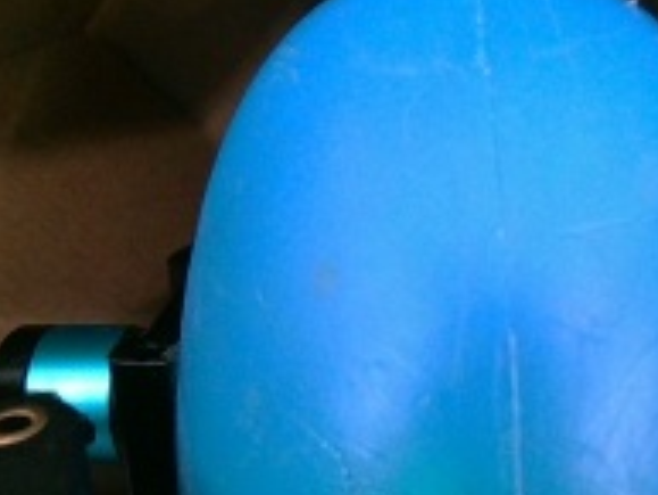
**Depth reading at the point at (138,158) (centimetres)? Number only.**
17

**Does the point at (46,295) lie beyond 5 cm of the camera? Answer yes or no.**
yes

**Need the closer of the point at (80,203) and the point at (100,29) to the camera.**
point at (80,203)

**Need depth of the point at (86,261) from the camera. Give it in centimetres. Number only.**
13

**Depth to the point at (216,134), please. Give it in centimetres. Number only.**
22

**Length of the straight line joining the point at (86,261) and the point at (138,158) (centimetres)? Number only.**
5

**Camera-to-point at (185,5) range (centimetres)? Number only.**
21

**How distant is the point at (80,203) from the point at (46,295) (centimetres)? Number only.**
3

